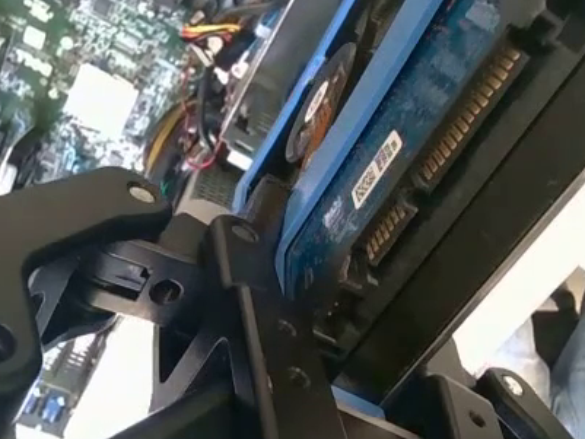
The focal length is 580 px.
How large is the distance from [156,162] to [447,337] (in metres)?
0.343

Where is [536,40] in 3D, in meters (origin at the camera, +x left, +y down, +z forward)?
(-0.035, -0.026, 0.083)

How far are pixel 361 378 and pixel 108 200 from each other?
2.16 inches

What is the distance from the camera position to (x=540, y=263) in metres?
0.554

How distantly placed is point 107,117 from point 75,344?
0.199m

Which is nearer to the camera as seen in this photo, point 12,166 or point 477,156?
point 477,156

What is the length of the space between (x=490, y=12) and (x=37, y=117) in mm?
442

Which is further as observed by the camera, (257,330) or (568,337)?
(568,337)

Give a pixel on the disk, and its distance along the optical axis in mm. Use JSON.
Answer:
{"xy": [448, 152], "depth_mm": 92}

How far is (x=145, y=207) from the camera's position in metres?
0.101

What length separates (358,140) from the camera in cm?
11.7

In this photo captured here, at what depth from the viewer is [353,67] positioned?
0.139 meters

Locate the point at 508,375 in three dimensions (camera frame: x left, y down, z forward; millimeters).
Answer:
(-44, 32, 114)

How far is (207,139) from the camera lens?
15.33 inches

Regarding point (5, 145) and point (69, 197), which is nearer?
point (69, 197)

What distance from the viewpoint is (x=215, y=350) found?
0.295 ft

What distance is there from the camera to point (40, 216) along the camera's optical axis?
0.087m

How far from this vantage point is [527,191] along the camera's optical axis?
8.7 cm
